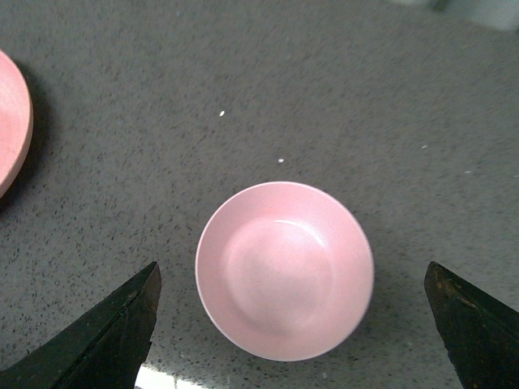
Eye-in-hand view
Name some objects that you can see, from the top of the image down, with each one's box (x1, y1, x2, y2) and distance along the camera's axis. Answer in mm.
1. pink bowl: [0, 51, 32, 197]; 297 mm
2. pink bowl: [195, 182, 374, 361]; 260 mm

